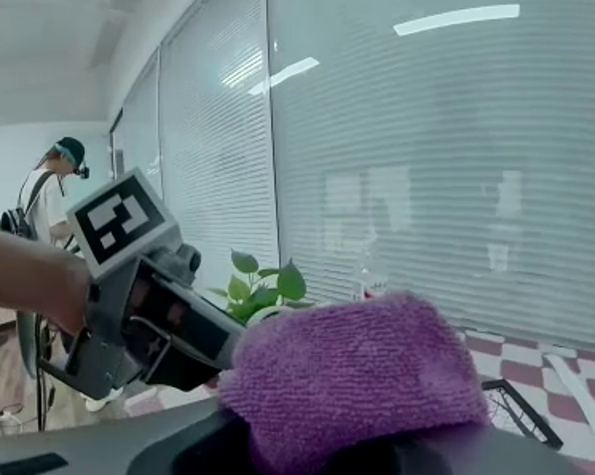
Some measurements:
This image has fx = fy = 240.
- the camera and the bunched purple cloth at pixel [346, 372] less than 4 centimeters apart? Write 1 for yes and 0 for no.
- 0
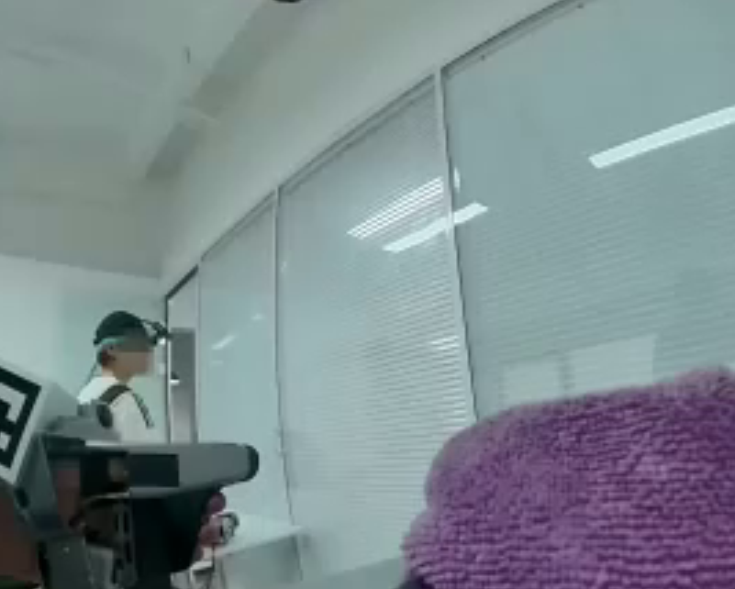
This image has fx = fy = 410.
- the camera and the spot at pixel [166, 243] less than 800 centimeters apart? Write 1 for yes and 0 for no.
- 1
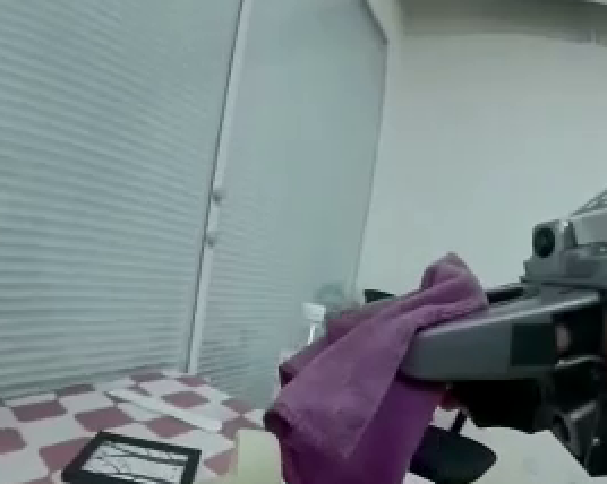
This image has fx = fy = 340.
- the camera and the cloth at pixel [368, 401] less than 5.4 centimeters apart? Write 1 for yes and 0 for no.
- 0
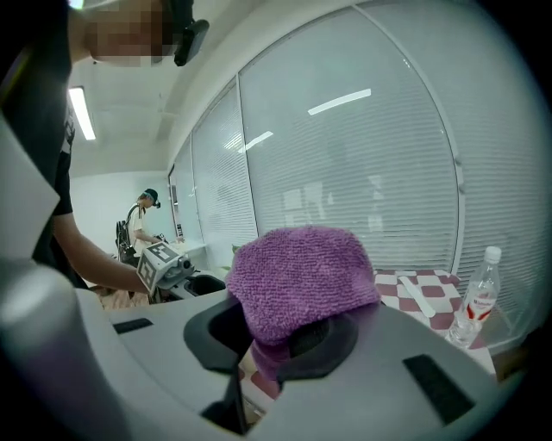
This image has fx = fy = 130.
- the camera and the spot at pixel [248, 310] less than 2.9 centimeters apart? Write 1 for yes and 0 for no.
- 0
